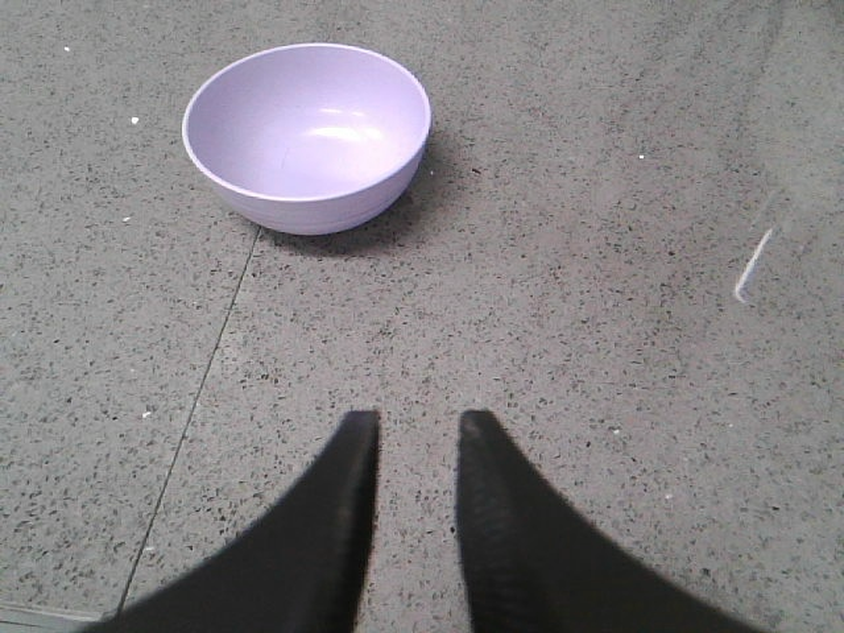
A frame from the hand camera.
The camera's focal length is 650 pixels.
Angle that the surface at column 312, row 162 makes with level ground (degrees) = 11 degrees
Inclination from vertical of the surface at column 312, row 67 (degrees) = 22 degrees
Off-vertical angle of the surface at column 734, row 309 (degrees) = 90 degrees
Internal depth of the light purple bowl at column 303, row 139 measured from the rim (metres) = 0.05 metres
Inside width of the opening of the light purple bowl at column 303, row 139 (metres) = 0.13 metres
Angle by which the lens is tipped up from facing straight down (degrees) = 35 degrees
